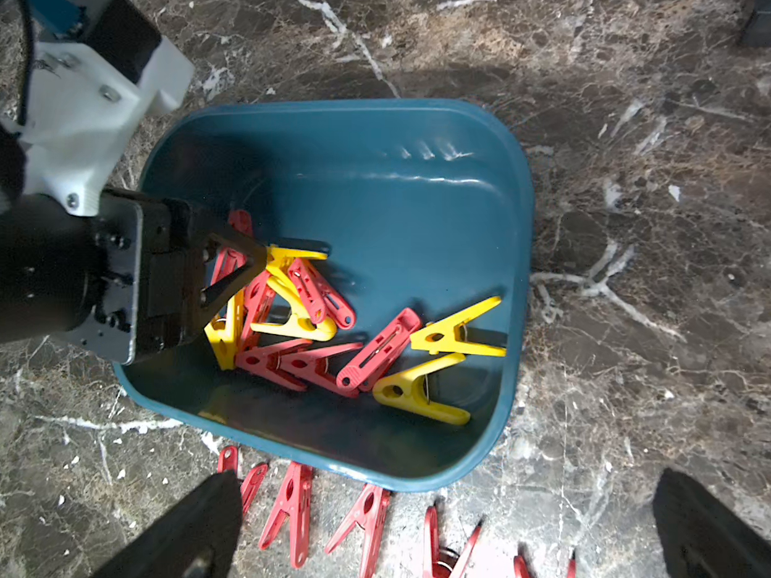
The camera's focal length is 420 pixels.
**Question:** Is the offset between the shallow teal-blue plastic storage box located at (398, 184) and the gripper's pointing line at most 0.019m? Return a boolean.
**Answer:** False

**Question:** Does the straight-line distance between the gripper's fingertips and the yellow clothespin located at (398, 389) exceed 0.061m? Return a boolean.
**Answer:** True

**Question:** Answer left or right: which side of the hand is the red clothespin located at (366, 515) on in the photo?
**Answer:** Left.

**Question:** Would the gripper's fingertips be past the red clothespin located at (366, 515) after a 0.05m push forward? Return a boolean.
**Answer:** False

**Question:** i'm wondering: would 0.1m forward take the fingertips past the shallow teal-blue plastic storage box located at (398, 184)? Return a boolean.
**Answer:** False

